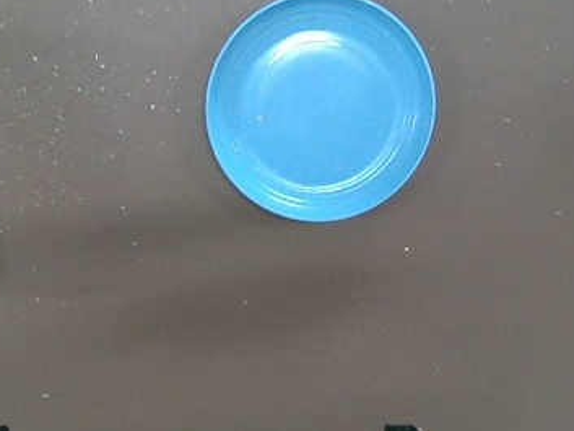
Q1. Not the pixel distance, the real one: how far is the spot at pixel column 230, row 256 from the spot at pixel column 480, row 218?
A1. 0.237 metres

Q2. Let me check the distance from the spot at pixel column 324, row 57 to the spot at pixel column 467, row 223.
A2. 0.207 metres

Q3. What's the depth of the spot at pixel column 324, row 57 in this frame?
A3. 0.546 metres

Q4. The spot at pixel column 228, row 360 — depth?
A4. 0.616 metres

